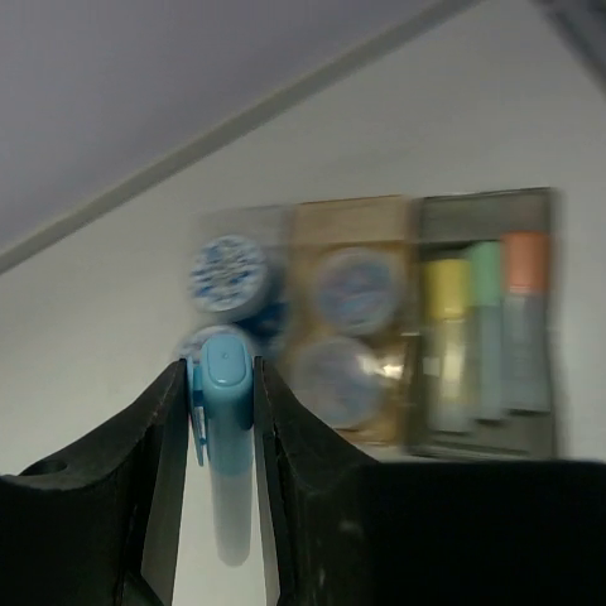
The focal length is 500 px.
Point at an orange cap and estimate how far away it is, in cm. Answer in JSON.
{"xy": [524, 246], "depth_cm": 31.0}
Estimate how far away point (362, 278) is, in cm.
33.4
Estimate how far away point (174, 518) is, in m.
0.12
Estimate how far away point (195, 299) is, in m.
0.37
